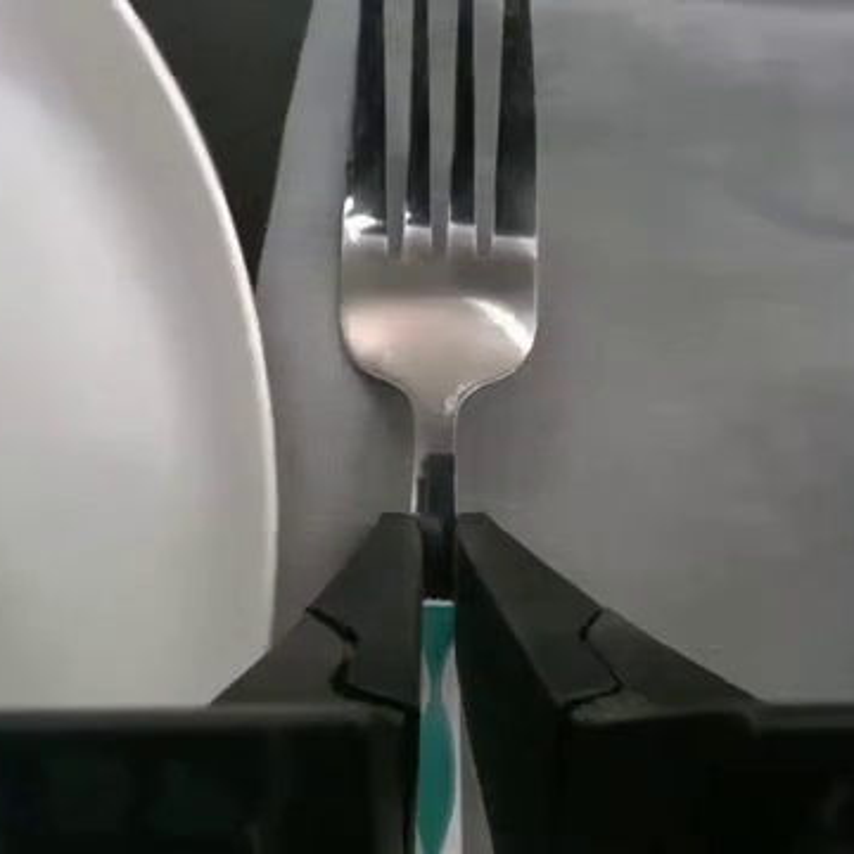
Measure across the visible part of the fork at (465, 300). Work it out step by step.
Physical size ≈ 2.9 cm
Edges: (340, 300), (537, 300)
Apparent size = 537 − 340 = 197 px
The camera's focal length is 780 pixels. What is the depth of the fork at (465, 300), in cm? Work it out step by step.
Distance from the camera = focal length × physical size ÷ apparent size = 780 × 2.9 ÷ 197 = 11.5 cm
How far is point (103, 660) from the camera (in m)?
0.116
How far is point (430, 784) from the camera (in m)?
0.106
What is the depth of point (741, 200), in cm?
11.8
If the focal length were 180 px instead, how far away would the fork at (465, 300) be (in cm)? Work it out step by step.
Distance from the camera = focal length × physical size ÷ apparent size = 180 × 2.9 ÷ 197 = 2.6 cm
